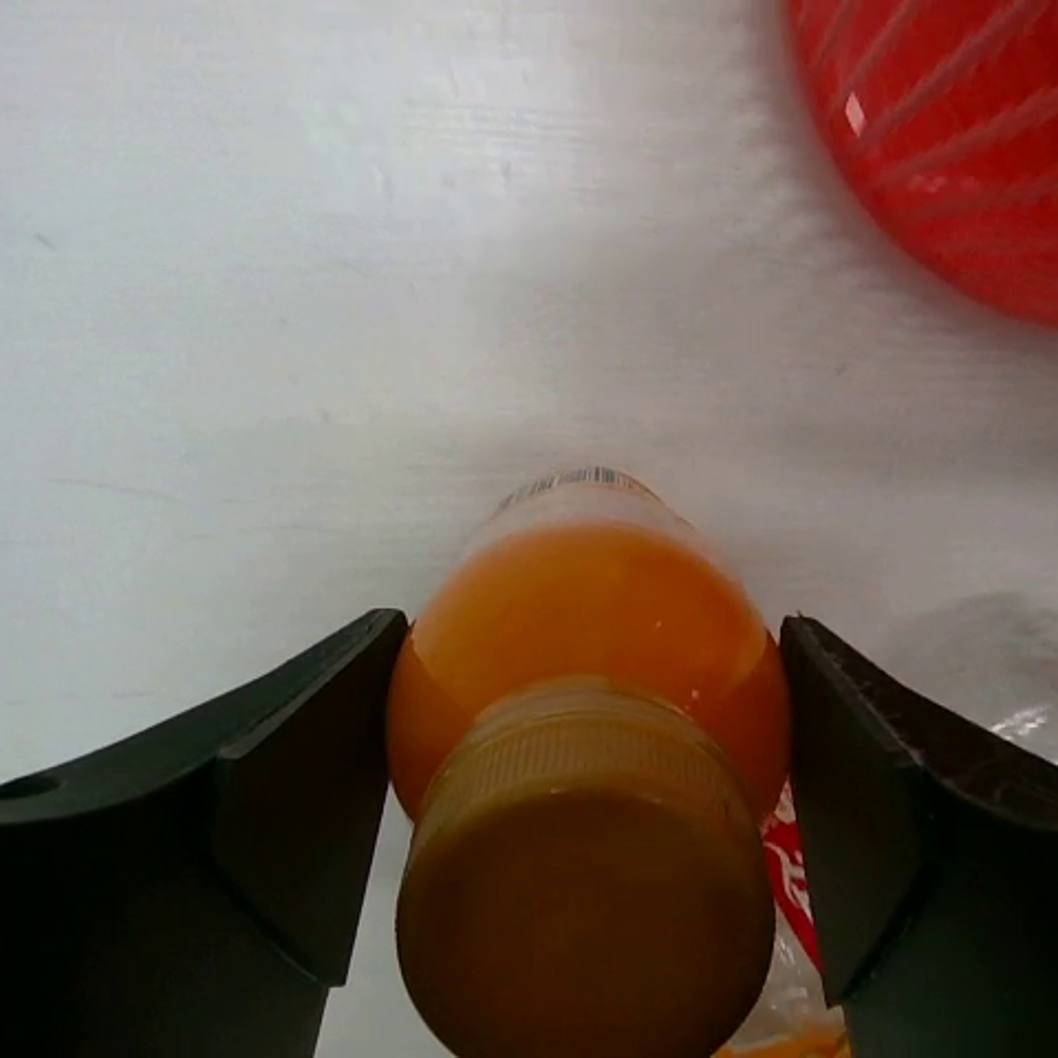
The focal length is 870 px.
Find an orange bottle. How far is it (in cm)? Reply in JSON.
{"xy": [591, 715], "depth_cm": 9.1}
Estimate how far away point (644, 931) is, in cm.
8.4
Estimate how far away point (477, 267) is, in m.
0.209
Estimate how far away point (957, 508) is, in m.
0.227
